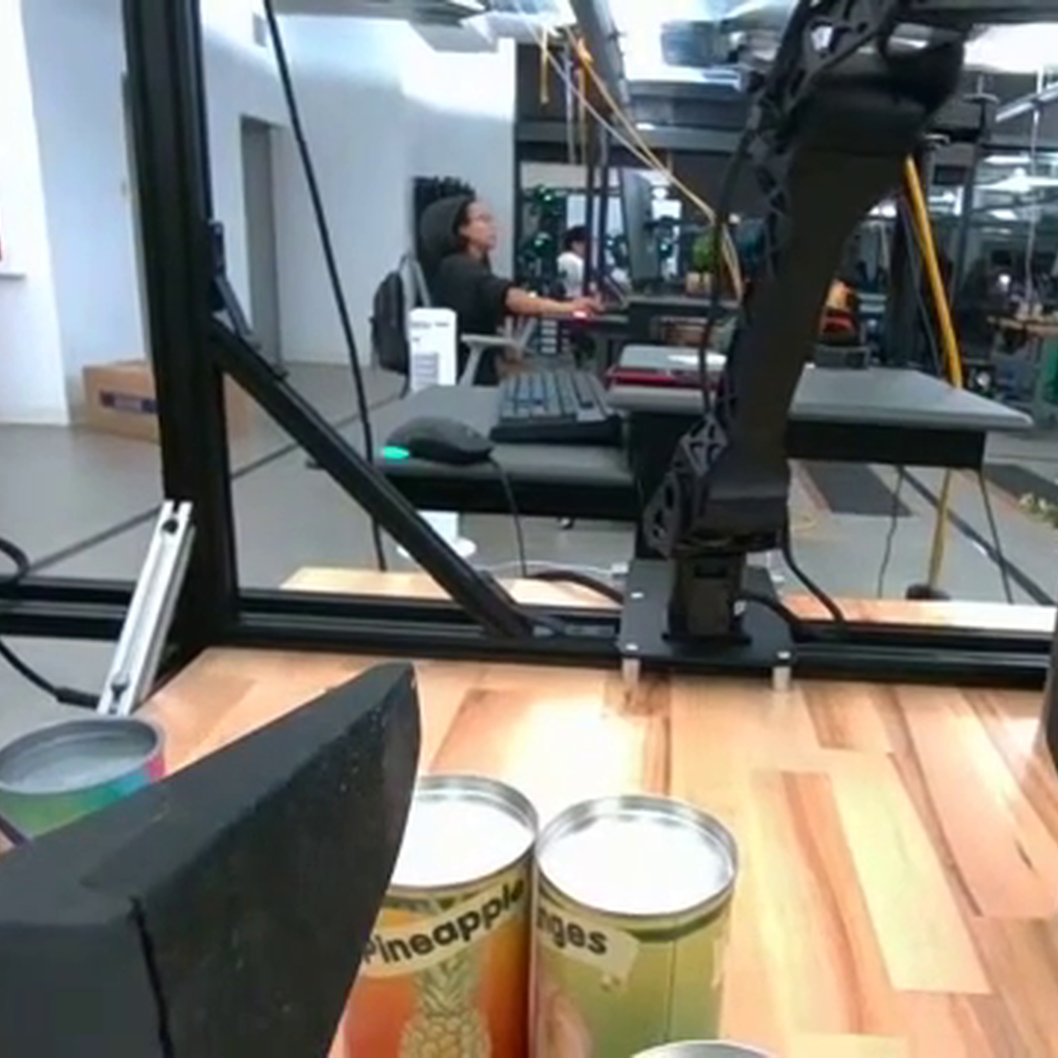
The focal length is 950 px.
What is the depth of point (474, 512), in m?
1.011
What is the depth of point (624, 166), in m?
4.280
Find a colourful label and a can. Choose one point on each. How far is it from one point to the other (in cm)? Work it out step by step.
Colourful label: pixel (630, 980), depth ~ 29.2 cm
Can: pixel (639, 856), depth ~ 31.5 cm
Offset across the image ~ 3.0 cm
Depth offset = 31.5 - 29.2 = 2.3 cm
Total distance = sqrt(offset across the image**2 + depth offset**2) = sqrt(3.0**2 + 2.3**2) = 3.8 cm
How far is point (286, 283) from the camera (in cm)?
484.8
